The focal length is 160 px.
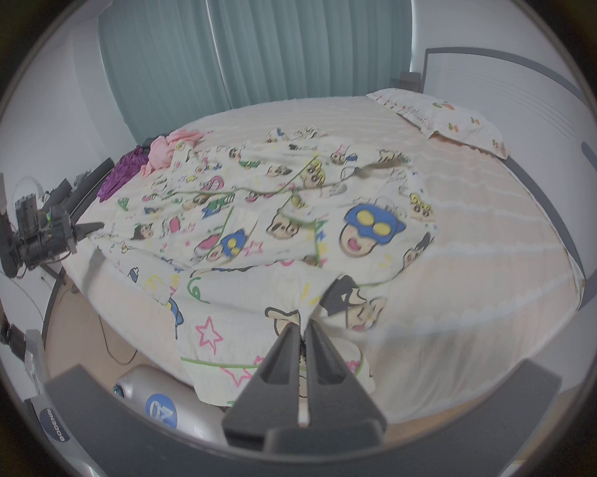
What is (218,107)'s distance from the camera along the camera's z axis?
4.042 ft

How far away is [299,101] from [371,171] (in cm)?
98.4

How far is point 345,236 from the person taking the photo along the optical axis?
12.0 centimetres

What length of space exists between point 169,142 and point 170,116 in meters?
1.79

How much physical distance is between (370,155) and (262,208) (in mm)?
175

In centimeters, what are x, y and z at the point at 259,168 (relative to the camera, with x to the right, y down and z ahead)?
(-6.6, -11.8, 25.5)

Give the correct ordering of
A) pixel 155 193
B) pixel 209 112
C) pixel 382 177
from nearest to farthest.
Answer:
pixel 382 177 → pixel 155 193 → pixel 209 112

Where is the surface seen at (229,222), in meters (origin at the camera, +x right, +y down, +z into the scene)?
(-0.084, -0.020, 0.188)

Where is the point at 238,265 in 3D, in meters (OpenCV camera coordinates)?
(-0.061, 0.026, 0.155)

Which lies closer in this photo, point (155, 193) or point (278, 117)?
point (155, 193)

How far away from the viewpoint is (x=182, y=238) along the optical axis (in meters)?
0.18

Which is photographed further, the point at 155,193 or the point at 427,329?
the point at 155,193

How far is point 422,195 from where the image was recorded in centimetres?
17.1

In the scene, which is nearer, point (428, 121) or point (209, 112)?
point (428, 121)

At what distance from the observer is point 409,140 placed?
31.3 cm

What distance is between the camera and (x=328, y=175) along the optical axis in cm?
21.9

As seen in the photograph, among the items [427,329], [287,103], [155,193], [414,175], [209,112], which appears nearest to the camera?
[427,329]

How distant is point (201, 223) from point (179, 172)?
25.7 cm

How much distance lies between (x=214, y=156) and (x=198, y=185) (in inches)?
5.00

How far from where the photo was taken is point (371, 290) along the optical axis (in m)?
0.11

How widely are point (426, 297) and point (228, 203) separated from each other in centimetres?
25.2

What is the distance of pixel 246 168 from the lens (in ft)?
0.86

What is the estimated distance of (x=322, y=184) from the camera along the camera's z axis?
0.22 meters
